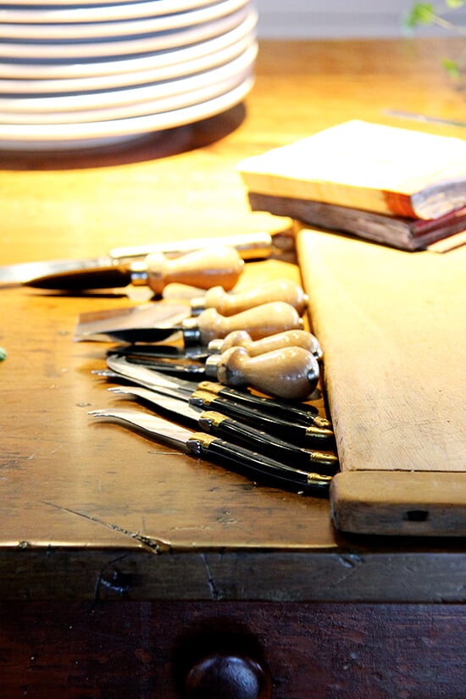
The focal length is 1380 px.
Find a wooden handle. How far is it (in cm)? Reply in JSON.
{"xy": [253, 297], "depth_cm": 90.9}
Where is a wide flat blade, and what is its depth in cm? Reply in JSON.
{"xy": [132, 322], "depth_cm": 91.9}
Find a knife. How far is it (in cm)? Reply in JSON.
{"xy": [219, 451], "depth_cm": 77.5}
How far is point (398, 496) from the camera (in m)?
0.71
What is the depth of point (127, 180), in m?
1.22
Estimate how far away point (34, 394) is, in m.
0.85
